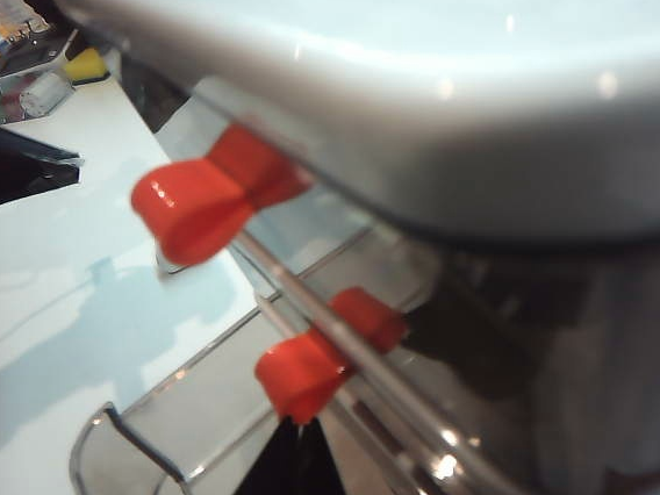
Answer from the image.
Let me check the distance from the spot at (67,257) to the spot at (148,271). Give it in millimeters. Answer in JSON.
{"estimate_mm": 108}
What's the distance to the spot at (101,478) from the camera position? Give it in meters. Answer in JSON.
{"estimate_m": 0.163}
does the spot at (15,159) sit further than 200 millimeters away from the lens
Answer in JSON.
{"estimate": true}
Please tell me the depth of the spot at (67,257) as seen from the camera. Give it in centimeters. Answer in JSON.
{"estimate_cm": 50.8}
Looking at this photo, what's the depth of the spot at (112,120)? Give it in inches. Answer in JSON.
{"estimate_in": 28.3}
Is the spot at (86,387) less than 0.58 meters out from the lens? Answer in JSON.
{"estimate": true}
